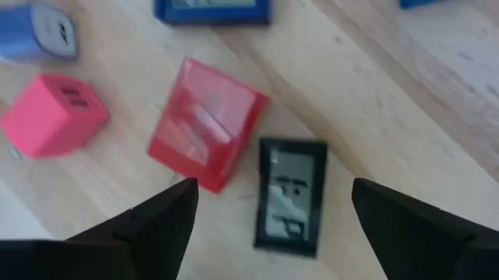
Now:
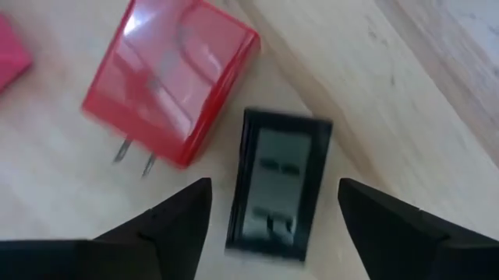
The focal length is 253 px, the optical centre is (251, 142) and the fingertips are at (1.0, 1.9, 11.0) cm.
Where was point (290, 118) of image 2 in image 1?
[296, 143]
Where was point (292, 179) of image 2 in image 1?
[302, 190]
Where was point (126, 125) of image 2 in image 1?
[179, 165]
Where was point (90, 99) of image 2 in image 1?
[154, 147]
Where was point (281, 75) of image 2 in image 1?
[287, 111]
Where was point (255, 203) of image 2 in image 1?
[273, 210]
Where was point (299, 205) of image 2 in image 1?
[309, 210]
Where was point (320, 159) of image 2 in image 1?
[321, 173]
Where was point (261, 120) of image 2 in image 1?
[274, 147]
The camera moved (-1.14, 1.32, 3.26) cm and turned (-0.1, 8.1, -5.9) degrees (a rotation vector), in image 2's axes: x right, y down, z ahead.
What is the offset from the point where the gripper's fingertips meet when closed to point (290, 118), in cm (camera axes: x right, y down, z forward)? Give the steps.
Match in image 1: (296, 143)
Lens distortion: small
Without the rotation = (296, 143) rotated by (0.1, -8.1, 5.9) degrees = (260, 145)
Parallax in x = 260 − 290 = -30 px
Pixels from centre = 260 − 251 = 9 px
Depth = (focal length × move right − pixels from centre × move ahead) ÷ parallax = (253 × (-1.14) − 9 × 3.26) ÷ (-30) = (-288.42 − 29.34) ÷ (-30) = -317.76 ÷ (-30) = 10.6 cm
Right of the camera = (x − centre x) × depth ÷ focal length = (290 − 251) × 10.6 ÷ 253 = 1.6 cm
Down from the camera = (y − centre y) × depth ÷ focal length = (118 − 142) × 10.6 ÷ 253 = -1.0 cm
Offset = (right, down, depth) − fingertips = (1.6, -1.0, 10.6) − (1.0, 1.9, 11.0) = (0.6, -2.9, -0.4) cm
If I closed now, would that point be between the fingertips? no
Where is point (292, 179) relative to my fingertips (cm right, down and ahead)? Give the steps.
Match in image 1: (302, 190)
Lens distortion: small
Without the rotation = (302, 190) rotated by (0.1, -8.1, 5.9) degrees = (261, 192)
Parallax in x = 261 − 292 = -31 px
Pixels from centre = 261 − 251 = 10 px
Depth = (focal length × move right − pixels from centre × move ahead) ÷ parallax = (253 × (-1.14) − 10 × 3.26) ÷ (-31) = (-288.42 − 32.6) ÷ (-31) = -321.02 ÷ (-31) = 10.4 cm
Right of the camera = (x − centre x) × depth ÷ focal length = (292 − 251) × 10.4 ÷ 253 = 1.7 cm
Down from the camera = (y − centre y) × depth ÷ focal length = (179 − 142) × 10.4 ÷ 253 = 1.5 cm
Offset = (right, down, depth) − fingertips = (1.7, 1.5, 10.4) − (1.0, 1.9, 11.0) = (0.7, -0.4, -0.6) cm
If I closed now, would that point be between the fingertips? yes
